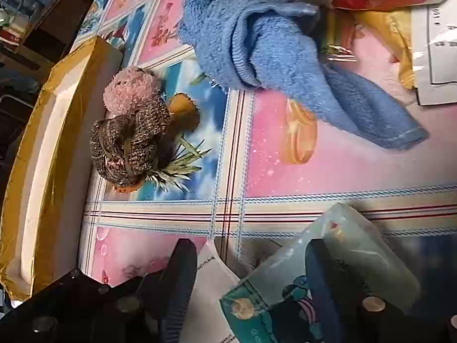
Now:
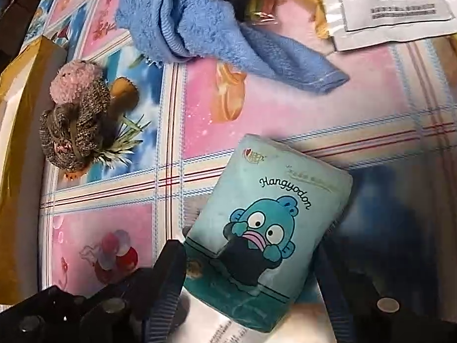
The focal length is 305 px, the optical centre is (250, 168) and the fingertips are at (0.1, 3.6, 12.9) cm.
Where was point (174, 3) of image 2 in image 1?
[249, 30]
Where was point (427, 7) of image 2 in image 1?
out of view
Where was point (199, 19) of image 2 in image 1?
[277, 53]
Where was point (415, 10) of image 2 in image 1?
out of view
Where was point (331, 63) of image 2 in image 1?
[411, 115]
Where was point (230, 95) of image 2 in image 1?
[301, 135]
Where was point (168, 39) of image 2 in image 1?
[239, 67]
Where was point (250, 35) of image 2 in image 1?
[332, 80]
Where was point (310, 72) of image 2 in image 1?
[389, 125]
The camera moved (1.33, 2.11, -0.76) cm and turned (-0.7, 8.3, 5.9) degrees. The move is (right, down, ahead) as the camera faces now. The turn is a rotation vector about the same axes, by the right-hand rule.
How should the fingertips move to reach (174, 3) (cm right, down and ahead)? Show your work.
In image 1: (249, 30)
Lens distortion: too large to triangulate
Depth ~ 14.7 cm
Right of the camera ~ -4.2 cm
Down from the camera ~ -9.1 cm
Offset = (right, down, depth) - fingertips = (-4.2, -9.1, 14.7) - (0.1, 3.6, 12.9) = (-4.3, -12.7, 1.8) cm
Between the fingers? no
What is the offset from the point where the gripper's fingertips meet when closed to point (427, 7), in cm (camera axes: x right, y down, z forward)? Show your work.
In image 1: out of view, so can't triangulate
Depth ~ 12.4 cm
Right of the camera ~ 9.3 cm
Down from the camera ~ -8.5 cm
Offset = (right, down, depth) - fingertips = (9.3, -8.5, 12.4) - (0.1, 3.6, 12.9) = (9.2, -12.1, -0.5) cm
Between the fingers? no
